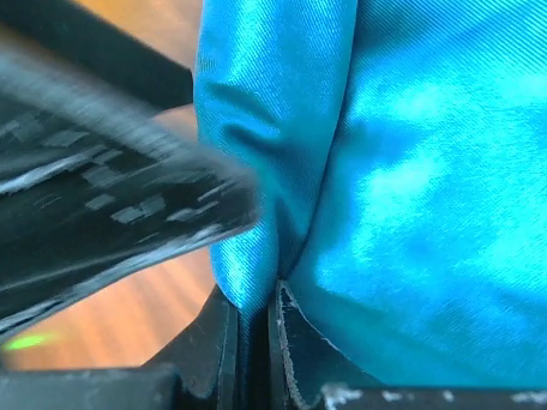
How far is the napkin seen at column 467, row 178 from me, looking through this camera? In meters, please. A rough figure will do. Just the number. 0.11
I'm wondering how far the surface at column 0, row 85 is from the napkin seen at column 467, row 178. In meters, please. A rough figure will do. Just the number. 0.09
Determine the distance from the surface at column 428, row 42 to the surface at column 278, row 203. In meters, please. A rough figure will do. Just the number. 0.05
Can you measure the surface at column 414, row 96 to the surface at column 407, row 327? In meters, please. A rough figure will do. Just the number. 0.06
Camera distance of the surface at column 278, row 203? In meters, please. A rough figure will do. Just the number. 0.12
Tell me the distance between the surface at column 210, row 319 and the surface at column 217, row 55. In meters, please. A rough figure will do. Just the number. 0.06
